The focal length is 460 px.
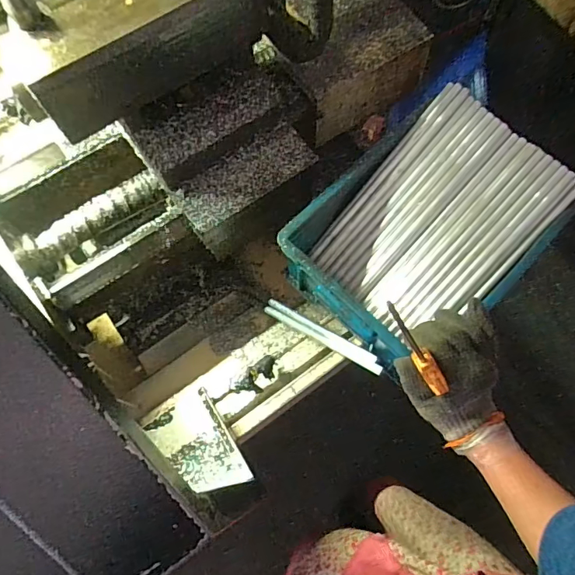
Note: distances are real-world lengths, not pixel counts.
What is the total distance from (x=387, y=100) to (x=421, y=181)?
0.273m

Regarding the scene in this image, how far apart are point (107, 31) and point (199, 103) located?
0.453 feet

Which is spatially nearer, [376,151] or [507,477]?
[507,477]

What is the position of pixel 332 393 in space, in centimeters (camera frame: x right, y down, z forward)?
(7.7, 17.8, 76.0)

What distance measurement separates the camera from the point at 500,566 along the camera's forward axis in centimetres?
44.6

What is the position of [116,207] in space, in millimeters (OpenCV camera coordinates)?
(-253, -118, 711)

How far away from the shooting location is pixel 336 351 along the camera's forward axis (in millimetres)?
654

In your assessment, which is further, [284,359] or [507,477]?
[284,359]

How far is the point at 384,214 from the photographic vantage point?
648mm

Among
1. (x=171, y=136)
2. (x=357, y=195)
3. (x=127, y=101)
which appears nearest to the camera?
(x=127, y=101)

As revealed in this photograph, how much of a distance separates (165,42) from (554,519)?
2.024 feet

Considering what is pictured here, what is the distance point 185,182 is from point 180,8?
0.195 m

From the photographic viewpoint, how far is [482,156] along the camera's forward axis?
2.037ft

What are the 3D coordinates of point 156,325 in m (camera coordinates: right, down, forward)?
(-0.221, 0.067, 0.800)

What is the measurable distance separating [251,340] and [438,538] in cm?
40.5

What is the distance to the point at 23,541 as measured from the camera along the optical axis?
21.2cm

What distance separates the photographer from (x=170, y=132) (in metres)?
0.595

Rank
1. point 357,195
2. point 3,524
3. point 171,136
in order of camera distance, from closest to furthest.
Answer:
point 3,524 → point 171,136 → point 357,195

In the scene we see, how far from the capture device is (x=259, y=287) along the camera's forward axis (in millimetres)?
817

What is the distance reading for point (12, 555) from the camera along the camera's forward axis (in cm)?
21.2

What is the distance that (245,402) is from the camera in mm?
719

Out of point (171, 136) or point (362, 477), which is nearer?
point (171, 136)

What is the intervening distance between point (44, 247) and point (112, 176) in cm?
15.9
